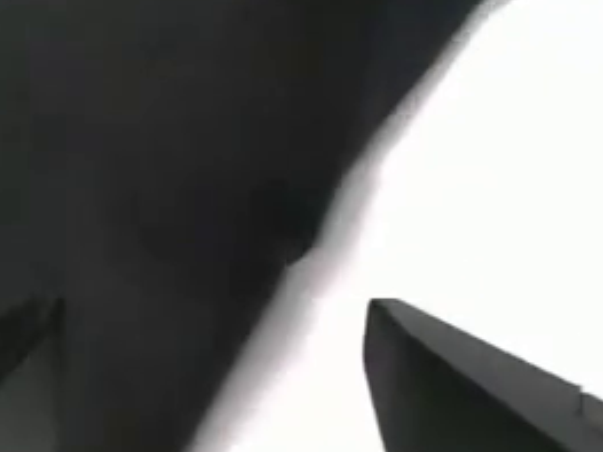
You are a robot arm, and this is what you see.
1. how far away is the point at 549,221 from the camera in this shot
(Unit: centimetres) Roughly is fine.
15 cm
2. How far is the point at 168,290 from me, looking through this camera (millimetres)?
155 mm
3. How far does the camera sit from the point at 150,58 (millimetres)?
152 mm
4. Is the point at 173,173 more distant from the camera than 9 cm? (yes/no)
yes
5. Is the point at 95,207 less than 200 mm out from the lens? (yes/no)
yes
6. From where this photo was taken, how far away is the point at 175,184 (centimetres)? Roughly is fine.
15 cm
